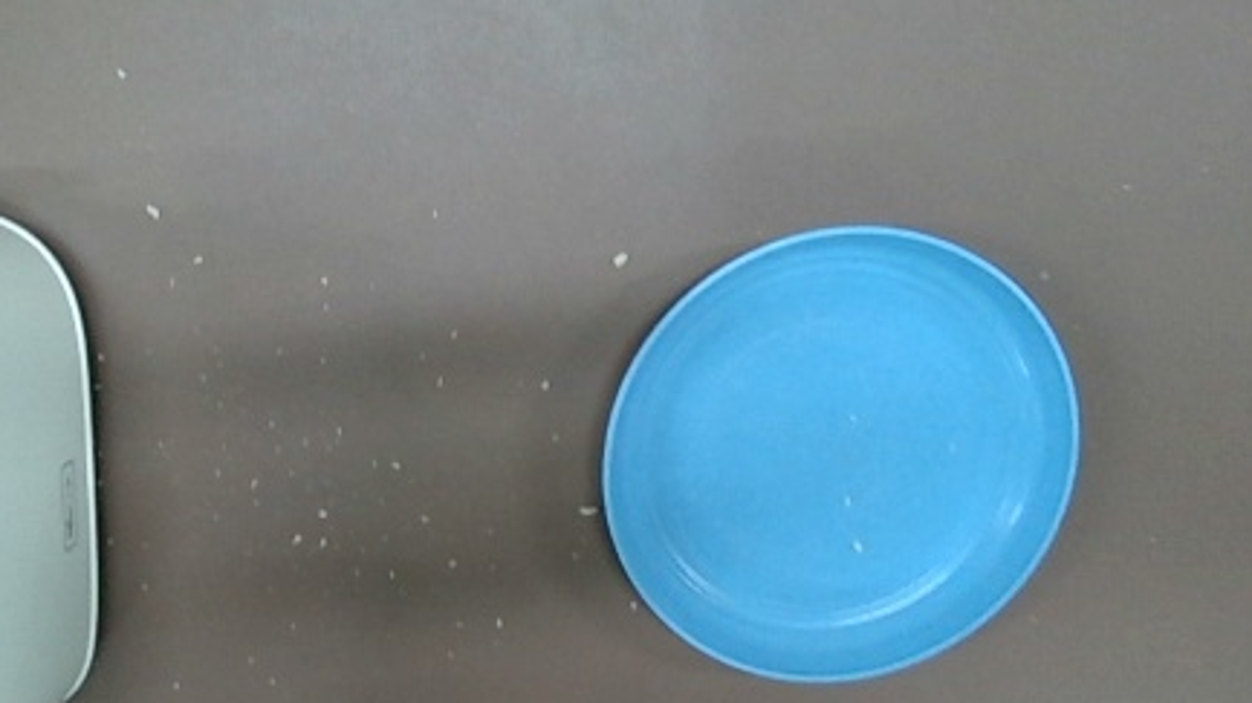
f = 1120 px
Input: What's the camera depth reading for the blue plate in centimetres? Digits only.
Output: 48.6
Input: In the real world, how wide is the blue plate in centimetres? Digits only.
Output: 19.8
